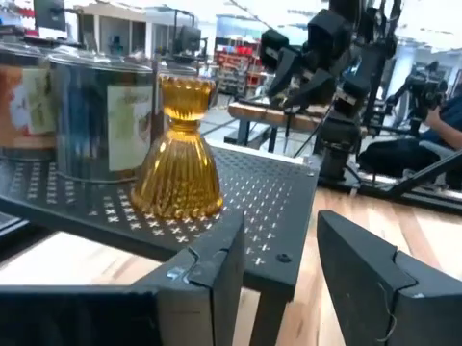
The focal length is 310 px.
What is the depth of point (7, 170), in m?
0.242
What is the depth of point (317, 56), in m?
0.456
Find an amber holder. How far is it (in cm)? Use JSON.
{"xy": [177, 154], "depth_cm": 21.4}
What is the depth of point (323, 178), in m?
0.712
